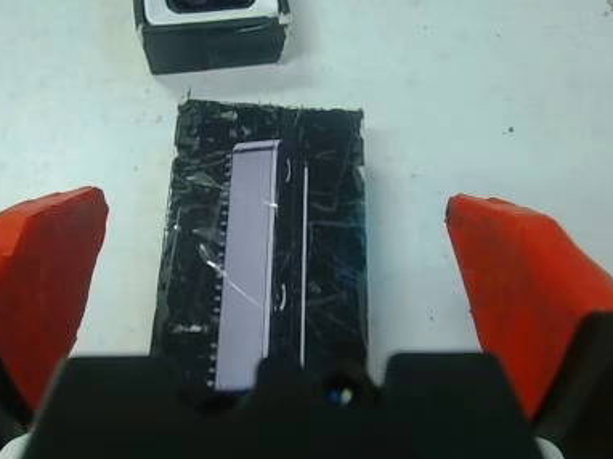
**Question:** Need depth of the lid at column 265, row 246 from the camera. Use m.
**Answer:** 0.130 metres

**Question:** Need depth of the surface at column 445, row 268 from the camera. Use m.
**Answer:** 0.161 metres

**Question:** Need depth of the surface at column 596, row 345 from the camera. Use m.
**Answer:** 0.076 metres

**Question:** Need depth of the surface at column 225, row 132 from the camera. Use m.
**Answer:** 0.141 metres

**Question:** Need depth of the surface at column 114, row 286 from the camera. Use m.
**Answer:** 0.149 metres

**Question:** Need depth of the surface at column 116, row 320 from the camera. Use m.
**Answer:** 0.146 metres

